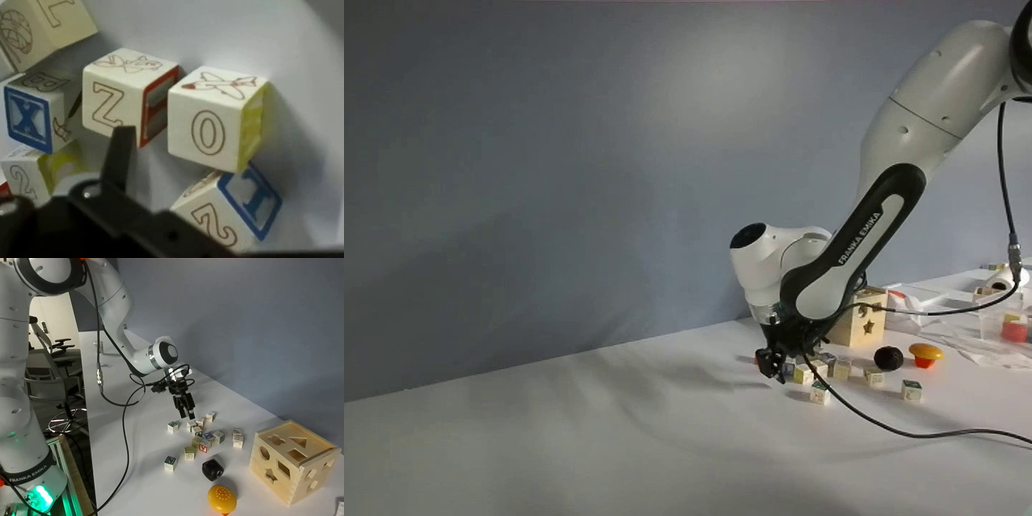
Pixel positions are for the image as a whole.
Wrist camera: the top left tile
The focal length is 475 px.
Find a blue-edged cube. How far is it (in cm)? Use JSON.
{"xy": [235, 208], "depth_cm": 19.0}
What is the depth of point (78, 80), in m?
0.241
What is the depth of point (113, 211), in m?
0.106
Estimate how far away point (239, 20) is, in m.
0.194
